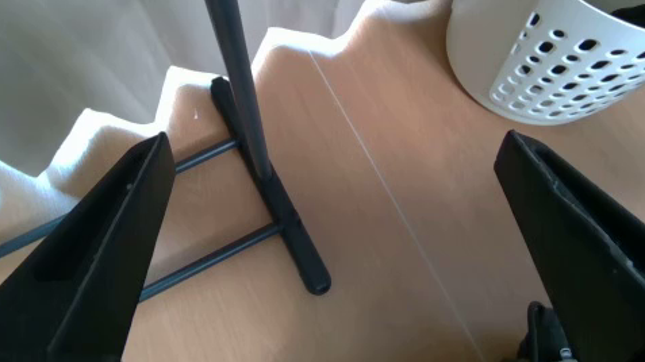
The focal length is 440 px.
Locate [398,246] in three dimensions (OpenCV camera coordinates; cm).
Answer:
(12.0, 10.4, 72.2)

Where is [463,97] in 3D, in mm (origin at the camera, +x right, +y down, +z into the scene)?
(253, -152, 807)

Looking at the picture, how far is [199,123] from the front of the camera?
2.508 ft

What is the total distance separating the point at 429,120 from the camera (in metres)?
0.790

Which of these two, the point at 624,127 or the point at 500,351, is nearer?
the point at 500,351

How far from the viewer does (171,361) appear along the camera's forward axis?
654mm

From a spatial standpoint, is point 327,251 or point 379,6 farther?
point 379,6

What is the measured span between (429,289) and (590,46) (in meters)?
0.403

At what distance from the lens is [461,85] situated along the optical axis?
0.814 meters

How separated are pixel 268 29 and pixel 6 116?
17.27 inches

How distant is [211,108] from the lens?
0.772 metres

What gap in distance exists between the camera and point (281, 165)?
751 mm

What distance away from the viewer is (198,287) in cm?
68.6

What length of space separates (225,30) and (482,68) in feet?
1.658

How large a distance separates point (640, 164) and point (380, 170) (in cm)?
45.4

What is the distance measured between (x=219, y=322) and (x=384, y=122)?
42.8cm

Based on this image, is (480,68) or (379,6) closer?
(480,68)

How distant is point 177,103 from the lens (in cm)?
77.4

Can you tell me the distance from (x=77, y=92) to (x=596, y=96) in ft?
2.491

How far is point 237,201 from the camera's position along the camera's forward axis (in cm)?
72.7

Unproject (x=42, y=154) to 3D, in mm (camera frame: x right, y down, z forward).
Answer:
(-441, -42, 678)
